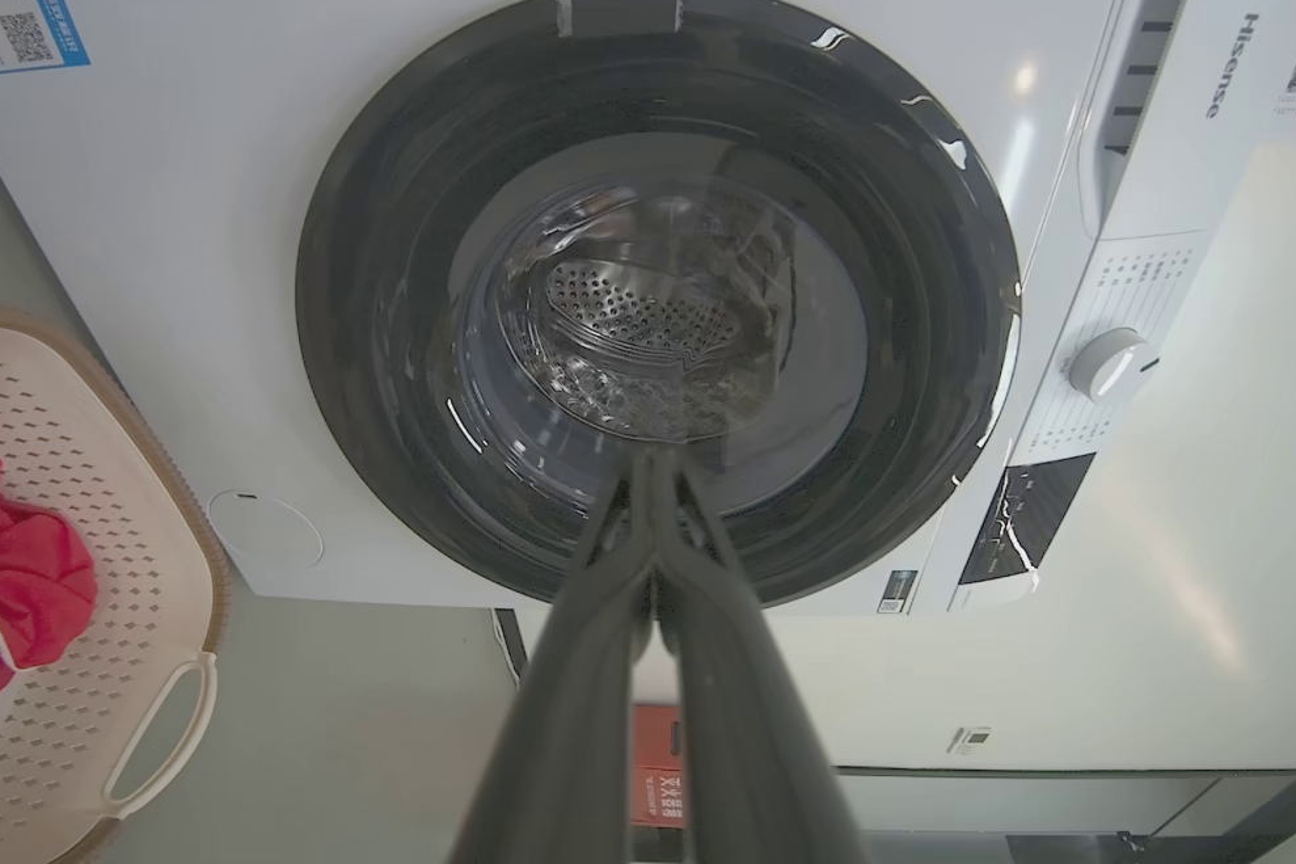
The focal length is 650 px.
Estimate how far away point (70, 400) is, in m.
0.40
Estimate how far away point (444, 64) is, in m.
0.39
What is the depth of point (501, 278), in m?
0.50
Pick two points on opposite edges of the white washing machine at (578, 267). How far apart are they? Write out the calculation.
True size ≈ 89.2 cm
Opposite edges: (54, 267), (1195, 267)
Size in pixels = 1195 - 54 = 1141 px
